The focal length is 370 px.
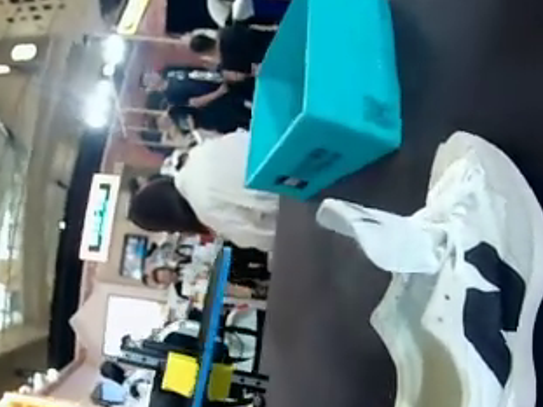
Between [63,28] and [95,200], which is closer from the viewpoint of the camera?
[63,28]

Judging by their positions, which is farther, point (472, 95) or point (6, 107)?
point (6, 107)

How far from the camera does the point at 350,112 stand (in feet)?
1.510

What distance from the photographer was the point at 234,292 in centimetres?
273.2

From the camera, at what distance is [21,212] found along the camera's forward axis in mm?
5608

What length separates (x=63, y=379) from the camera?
4997 mm

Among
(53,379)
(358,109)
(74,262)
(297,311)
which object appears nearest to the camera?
(358,109)

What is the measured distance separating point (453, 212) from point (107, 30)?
658.3 cm

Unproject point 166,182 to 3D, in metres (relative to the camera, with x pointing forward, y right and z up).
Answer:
(1.387, -0.399, 0.091)

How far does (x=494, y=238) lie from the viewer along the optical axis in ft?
0.768

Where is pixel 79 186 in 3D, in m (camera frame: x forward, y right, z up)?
(6.084, -3.446, 0.476)

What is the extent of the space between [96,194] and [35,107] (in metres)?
2.033

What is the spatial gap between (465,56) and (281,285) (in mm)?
668

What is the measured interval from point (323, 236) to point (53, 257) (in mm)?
6853

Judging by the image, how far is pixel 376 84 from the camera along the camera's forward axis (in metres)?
0.485

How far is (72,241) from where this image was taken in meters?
6.084

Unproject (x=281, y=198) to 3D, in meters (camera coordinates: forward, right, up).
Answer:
(1.004, 0.028, 0.015)

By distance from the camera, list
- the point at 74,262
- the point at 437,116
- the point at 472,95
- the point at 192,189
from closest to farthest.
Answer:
1. the point at 472,95
2. the point at 437,116
3. the point at 192,189
4. the point at 74,262

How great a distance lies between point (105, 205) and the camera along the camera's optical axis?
6177mm

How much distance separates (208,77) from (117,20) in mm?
2734

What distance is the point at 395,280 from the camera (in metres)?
0.265

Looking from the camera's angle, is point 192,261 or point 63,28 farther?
point 63,28

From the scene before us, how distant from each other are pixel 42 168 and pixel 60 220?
1.055 m
